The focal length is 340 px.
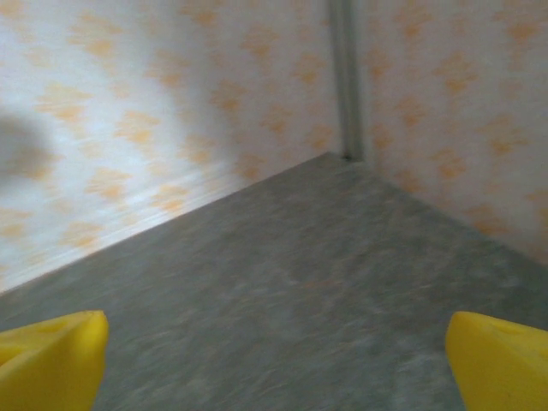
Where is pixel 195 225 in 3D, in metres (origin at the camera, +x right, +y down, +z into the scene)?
(-0.130, 0.036, 0.534)

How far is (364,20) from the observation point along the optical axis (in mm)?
500

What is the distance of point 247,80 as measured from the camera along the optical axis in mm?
524

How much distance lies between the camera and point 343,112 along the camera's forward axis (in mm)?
610

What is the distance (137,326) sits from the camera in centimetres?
38.6

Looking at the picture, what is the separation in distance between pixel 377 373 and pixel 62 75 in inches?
19.43

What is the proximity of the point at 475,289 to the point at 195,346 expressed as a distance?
0.959 ft

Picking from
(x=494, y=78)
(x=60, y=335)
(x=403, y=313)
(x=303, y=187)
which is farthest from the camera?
(x=303, y=187)

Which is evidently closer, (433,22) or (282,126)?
(433,22)

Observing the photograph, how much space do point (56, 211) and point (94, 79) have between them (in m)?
0.200

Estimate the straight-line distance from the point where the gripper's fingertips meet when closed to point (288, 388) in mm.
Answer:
238

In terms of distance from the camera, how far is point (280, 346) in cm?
32.8

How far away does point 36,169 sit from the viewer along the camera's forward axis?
17.83 inches

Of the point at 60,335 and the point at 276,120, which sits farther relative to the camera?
the point at 276,120

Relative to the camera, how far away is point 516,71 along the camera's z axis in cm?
33.7

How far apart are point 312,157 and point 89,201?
386 millimetres

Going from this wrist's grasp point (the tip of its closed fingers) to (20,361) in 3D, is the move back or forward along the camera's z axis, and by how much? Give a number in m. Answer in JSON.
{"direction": "back", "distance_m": 0.029}

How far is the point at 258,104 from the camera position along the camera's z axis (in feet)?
1.798

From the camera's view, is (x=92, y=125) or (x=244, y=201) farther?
(x=244, y=201)

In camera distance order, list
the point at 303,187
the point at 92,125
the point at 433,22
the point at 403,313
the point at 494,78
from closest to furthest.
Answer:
the point at 403,313 < the point at 494,78 < the point at 433,22 < the point at 92,125 < the point at 303,187

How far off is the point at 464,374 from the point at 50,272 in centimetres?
58.4

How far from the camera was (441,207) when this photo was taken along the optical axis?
518 mm

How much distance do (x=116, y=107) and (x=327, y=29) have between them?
348 millimetres

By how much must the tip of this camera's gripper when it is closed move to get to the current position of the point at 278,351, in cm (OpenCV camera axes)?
(0.1, 10.9, 23.0)

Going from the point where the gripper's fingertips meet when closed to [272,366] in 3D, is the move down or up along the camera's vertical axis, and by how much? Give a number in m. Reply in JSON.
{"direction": "down", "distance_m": 0.118}

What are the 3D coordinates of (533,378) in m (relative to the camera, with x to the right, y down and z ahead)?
(0.049, 0.034, 0.064)

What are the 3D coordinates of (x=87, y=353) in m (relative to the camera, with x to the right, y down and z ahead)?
(-0.048, 0.038, 0.084)
